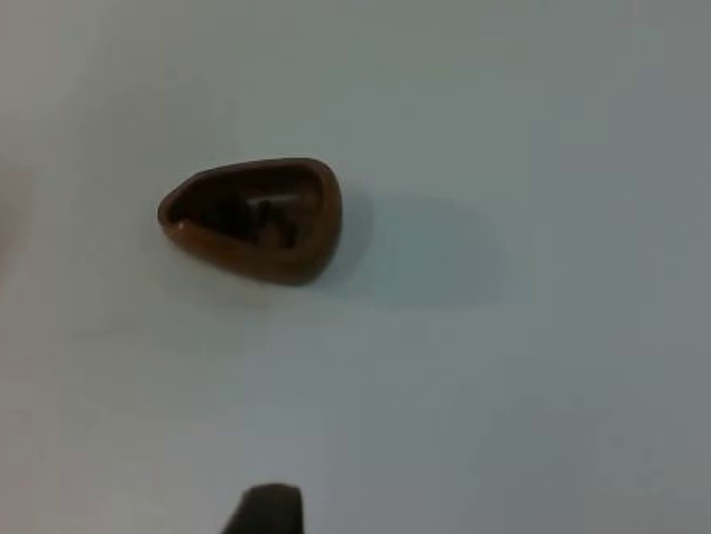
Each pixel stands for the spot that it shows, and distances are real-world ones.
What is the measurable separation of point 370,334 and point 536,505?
0.373 feet

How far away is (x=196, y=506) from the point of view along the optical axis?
1.377 ft

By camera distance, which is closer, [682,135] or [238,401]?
[238,401]

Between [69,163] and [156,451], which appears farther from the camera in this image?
[69,163]

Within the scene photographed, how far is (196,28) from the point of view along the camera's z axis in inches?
25.53

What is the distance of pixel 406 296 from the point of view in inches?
19.48

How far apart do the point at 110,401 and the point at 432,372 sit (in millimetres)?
148

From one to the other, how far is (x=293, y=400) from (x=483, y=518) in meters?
0.101

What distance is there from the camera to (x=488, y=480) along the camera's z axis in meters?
0.425

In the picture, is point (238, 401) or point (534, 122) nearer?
point (238, 401)

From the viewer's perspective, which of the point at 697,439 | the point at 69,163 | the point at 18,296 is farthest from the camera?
the point at 69,163

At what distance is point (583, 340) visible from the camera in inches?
18.65

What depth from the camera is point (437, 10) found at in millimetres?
656

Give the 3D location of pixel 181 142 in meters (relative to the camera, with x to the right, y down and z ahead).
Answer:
(-0.100, -0.072, 0.576)

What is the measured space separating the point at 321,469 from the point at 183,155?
0.220m

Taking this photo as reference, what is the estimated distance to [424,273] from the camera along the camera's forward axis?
1.654 ft

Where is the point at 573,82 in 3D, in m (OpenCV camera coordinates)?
(0.130, -0.110, 0.603)

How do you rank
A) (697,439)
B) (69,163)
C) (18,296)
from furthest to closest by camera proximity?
1. (69,163)
2. (18,296)
3. (697,439)

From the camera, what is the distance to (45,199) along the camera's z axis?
54.6 centimetres

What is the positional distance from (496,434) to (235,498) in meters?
0.117

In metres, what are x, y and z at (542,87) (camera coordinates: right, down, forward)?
(0.112, -0.107, 0.601)

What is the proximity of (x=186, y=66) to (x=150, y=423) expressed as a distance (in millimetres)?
261

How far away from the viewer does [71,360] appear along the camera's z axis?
0.472m
